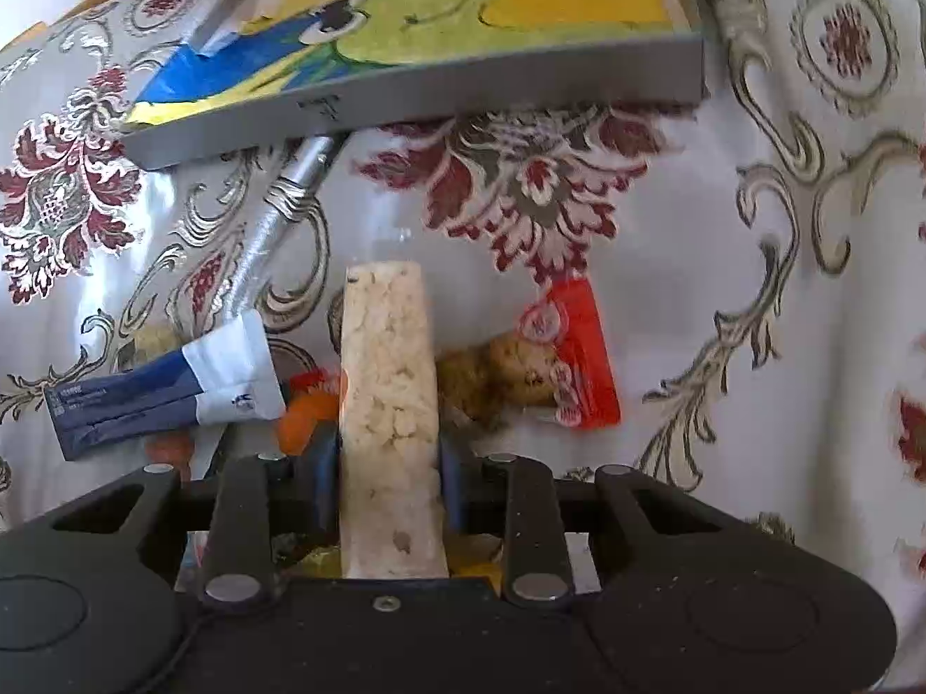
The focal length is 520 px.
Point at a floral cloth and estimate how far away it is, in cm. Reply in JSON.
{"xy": [756, 241], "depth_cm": 15.8}
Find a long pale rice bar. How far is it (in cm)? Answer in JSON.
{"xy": [391, 512], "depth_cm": 10.8}
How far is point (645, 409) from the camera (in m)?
0.173
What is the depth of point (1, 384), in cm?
27.5
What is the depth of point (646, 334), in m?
0.181
